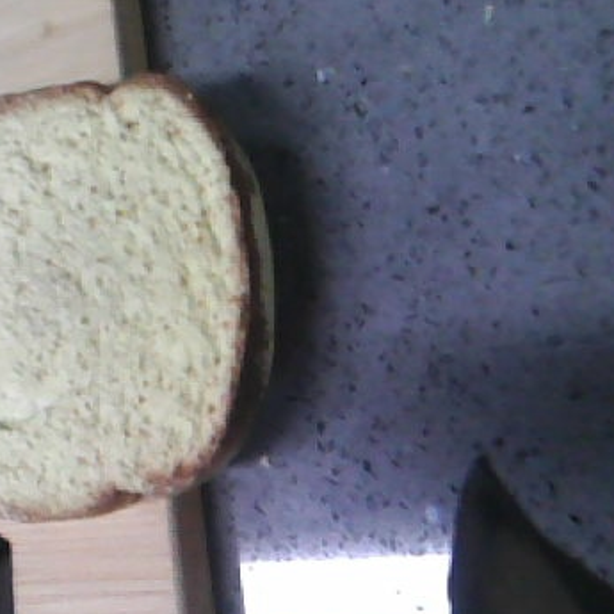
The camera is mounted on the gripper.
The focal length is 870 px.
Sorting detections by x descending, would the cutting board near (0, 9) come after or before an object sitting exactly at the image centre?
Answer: after
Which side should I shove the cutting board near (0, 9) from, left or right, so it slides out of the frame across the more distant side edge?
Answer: left
